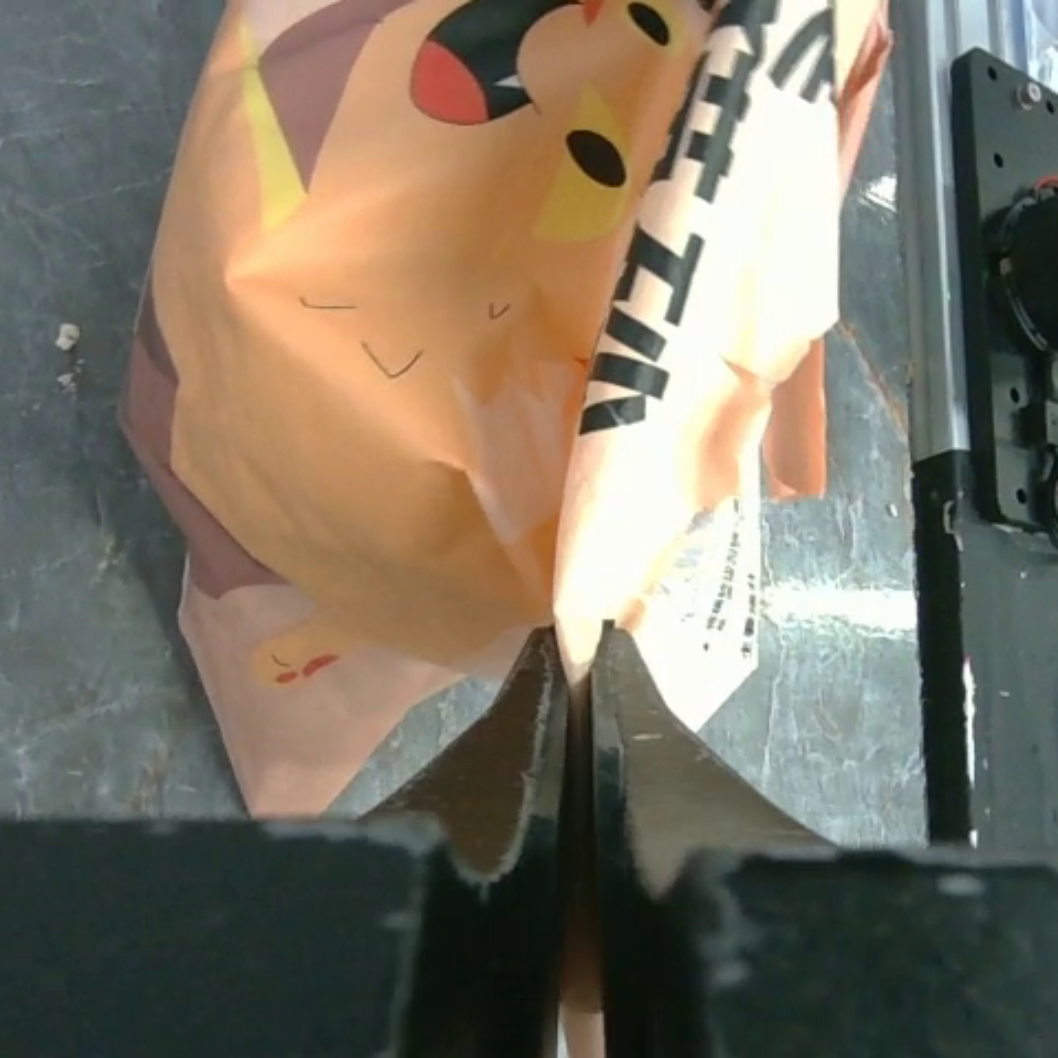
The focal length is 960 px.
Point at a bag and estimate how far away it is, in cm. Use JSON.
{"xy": [439, 461], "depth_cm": 13.7}
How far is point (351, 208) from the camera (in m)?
0.15
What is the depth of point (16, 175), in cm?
20.3
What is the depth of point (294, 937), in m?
0.03
